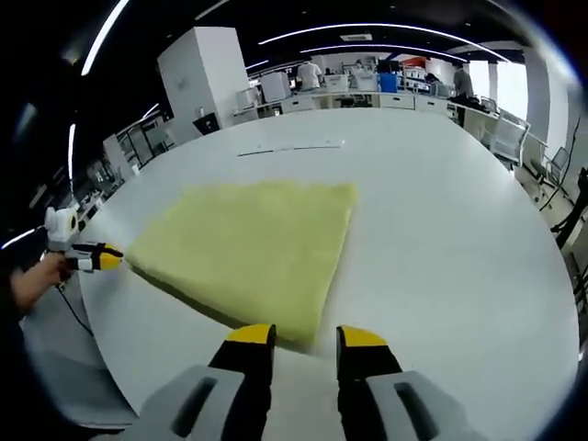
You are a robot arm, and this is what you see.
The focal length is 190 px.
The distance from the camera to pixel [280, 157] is 0.413 m.
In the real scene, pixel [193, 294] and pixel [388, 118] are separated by 0.756 m, point to point.
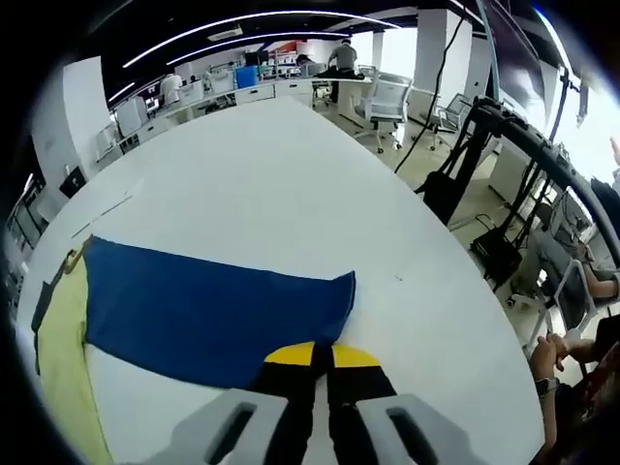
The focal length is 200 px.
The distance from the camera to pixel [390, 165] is 1.861 m.
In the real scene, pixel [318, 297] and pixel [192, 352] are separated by 0.110 m, point to point.
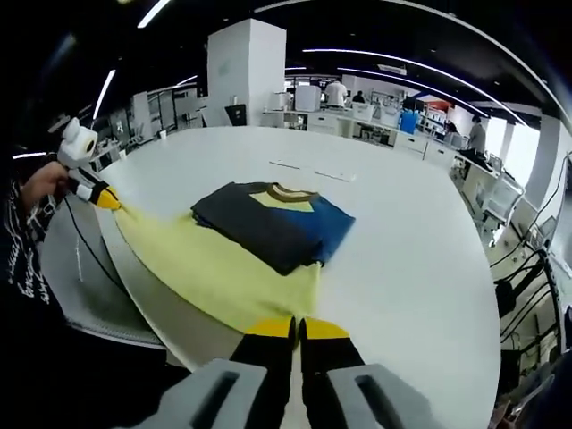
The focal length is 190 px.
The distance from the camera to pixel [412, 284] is 0.258 m.
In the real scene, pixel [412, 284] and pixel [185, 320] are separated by 0.351 m, point to point.
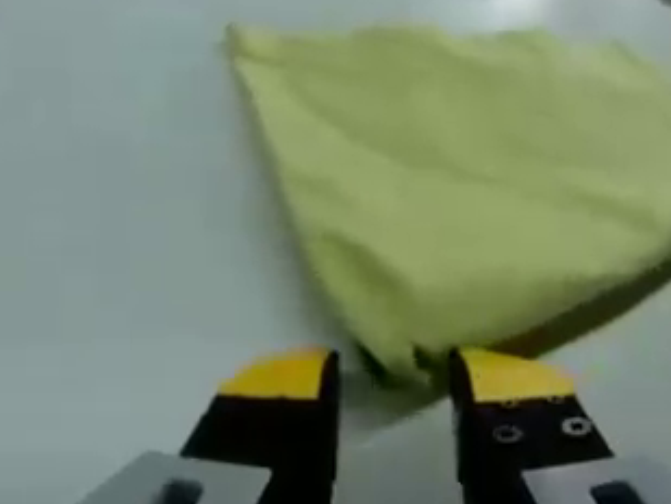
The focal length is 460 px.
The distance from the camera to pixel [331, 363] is 0.109 m.
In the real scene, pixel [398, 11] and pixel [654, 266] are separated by 0.251 m, point to point.
